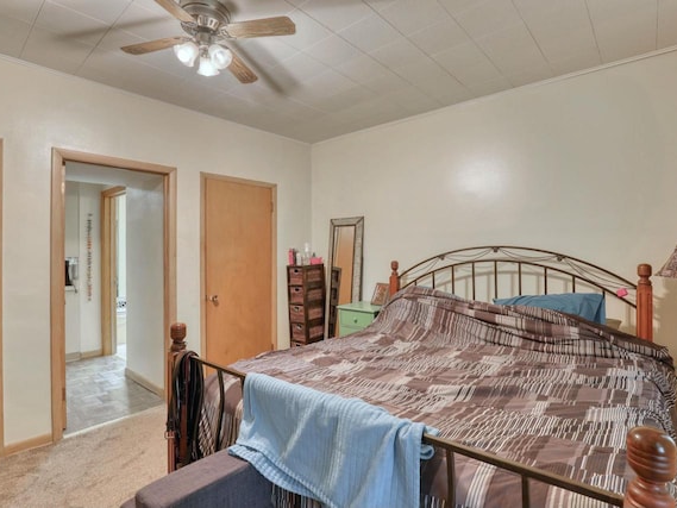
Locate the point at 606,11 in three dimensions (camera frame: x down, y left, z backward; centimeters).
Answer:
(-131, -145, -204)

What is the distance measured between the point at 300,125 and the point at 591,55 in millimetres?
2491

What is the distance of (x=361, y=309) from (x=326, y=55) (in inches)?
82.3

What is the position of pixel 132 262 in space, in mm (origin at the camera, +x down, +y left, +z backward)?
(88, 2166, -4134)

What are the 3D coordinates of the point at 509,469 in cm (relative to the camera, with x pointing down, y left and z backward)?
(50, -40, -87)

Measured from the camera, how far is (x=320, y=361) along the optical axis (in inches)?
82.8

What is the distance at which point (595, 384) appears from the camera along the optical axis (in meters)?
1.71

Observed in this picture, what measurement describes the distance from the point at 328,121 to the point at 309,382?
2.79 meters

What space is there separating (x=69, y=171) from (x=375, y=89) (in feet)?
9.23

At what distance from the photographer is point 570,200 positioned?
9.05 ft

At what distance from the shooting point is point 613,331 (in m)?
2.11

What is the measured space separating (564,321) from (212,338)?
2934mm

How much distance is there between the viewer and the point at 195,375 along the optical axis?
1.78m

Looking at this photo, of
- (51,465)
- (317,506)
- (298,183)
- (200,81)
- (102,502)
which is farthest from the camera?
(298,183)

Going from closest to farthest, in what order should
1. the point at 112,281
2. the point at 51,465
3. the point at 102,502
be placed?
the point at 102,502 < the point at 51,465 < the point at 112,281

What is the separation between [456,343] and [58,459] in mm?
2668

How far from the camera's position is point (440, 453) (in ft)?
3.54

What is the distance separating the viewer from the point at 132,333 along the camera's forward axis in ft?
13.7

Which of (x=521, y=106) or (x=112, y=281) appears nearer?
(x=521, y=106)

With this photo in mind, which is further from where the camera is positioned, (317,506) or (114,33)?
(114,33)

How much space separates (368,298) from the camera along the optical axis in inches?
158

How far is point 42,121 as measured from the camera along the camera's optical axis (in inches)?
107

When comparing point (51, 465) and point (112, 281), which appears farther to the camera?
point (112, 281)
